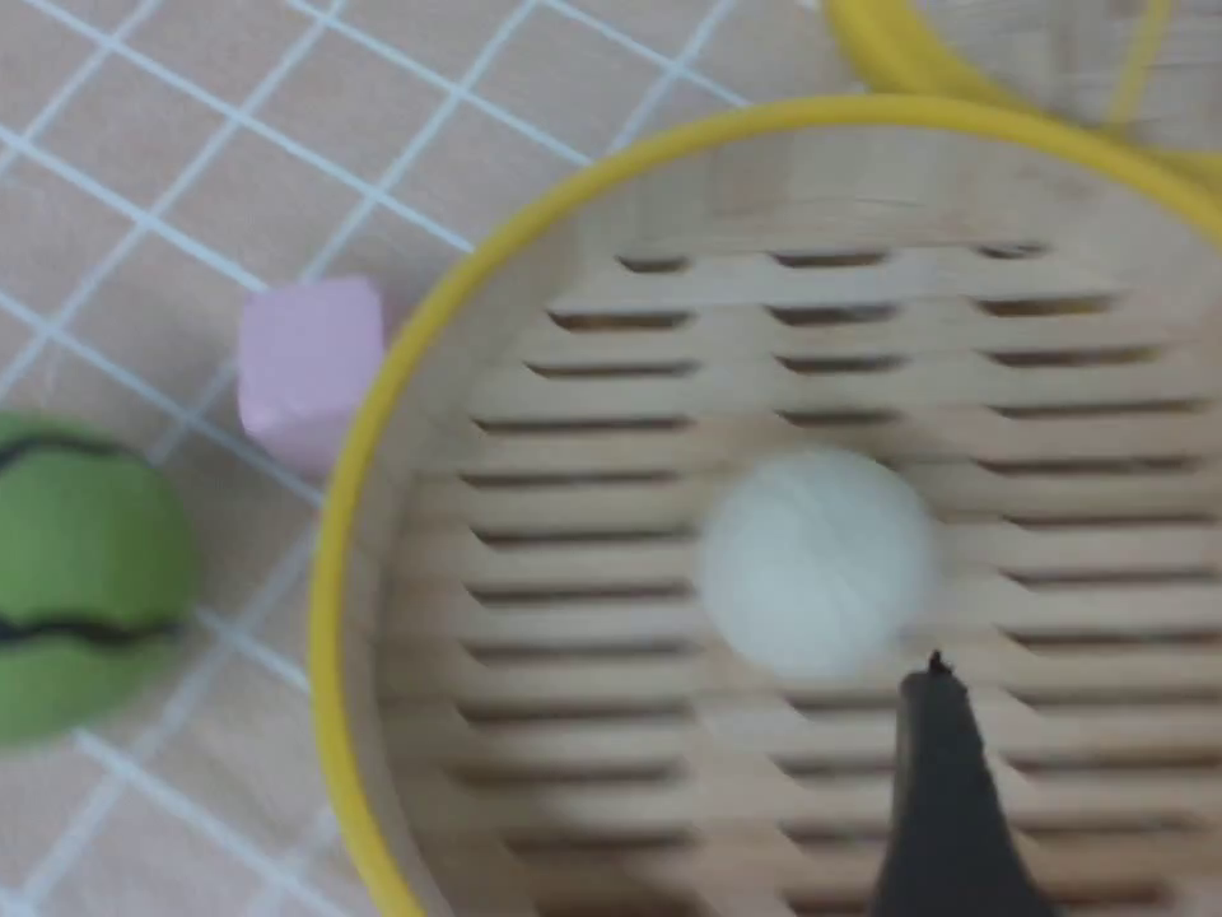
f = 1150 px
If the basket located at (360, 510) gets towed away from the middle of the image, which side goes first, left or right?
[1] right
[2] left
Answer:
2
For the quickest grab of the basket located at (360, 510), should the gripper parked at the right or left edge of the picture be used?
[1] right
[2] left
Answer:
2
